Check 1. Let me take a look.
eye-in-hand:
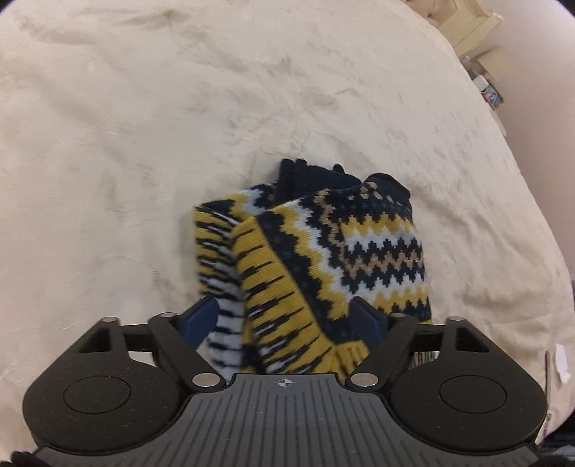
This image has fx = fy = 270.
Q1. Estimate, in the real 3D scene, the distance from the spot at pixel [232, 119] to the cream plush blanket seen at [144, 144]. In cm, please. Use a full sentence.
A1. As the crow flies, the spot at pixel [232, 119] to the cream plush blanket seen at [144, 144] is 9.4 centimeters.

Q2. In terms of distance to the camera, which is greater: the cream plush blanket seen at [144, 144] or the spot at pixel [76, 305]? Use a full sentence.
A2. Given the cream plush blanket seen at [144, 144] and the spot at pixel [76, 305], the farther one from the lens is the cream plush blanket seen at [144, 144].

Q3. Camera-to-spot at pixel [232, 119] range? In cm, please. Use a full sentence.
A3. The spot at pixel [232, 119] appears at a camera distance of 25.1 centimeters.

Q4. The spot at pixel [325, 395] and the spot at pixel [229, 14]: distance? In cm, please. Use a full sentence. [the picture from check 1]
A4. Taking depth into account, the spot at pixel [325, 395] and the spot at pixel [229, 14] are 48.9 centimeters apart.

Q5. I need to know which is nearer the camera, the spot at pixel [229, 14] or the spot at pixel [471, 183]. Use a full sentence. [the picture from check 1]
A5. From the camera's viewpoint, the closer of the spot at pixel [229, 14] and the spot at pixel [471, 183] is the spot at pixel [229, 14].

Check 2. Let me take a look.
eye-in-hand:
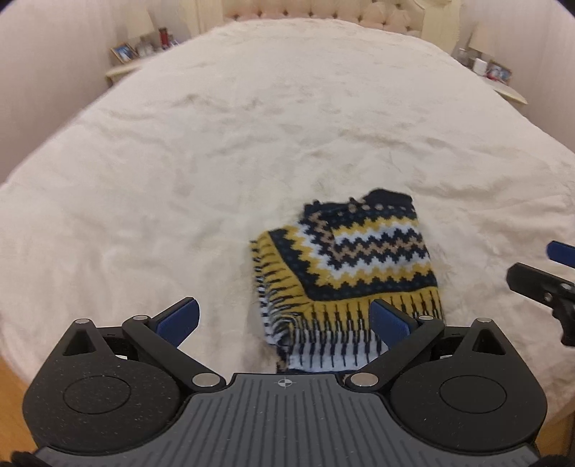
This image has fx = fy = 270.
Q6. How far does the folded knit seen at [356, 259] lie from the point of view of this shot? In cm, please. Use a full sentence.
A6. Along the camera's viewing axis, the folded knit seen at [356, 259] is 30.3 centimeters out.

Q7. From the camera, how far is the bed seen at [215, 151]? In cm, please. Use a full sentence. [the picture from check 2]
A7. Along the camera's viewing axis, the bed seen at [215, 151] is 45.6 centimeters out.

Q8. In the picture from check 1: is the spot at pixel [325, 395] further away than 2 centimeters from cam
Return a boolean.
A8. true

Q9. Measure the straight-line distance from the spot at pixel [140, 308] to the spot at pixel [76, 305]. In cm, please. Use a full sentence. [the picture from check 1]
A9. The real-world distance between the spot at pixel [140, 308] and the spot at pixel [76, 305] is approximately 5.2 centimeters.

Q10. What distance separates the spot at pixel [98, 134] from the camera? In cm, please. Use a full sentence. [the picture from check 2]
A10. The spot at pixel [98, 134] has a depth from the camera of 49.3 centimeters.

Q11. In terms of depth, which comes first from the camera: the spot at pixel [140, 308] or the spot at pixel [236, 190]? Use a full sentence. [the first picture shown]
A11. Weighing the spot at pixel [140, 308] against the spot at pixel [236, 190] for camera distance, the nearer is the spot at pixel [140, 308].

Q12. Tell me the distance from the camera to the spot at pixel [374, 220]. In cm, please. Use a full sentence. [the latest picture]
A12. Looking through the camera, the spot at pixel [374, 220] is about 33.6 centimeters away.

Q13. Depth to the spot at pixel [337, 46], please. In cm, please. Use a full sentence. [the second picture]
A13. The range from the camera to the spot at pixel [337, 46] is 82.7 centimeters.

